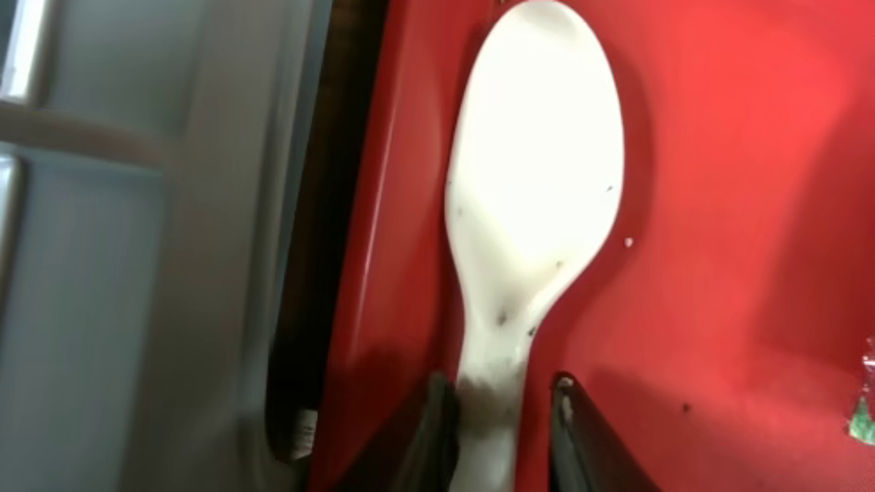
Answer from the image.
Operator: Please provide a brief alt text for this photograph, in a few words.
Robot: White spoon lying on a red tray
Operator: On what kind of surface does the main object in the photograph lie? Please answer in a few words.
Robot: A red, tray-like surface
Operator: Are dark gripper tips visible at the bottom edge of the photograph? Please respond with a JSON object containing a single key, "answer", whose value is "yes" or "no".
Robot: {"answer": "yes"}
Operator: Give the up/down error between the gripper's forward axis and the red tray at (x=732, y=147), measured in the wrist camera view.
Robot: I'd say 3.6 cm up.
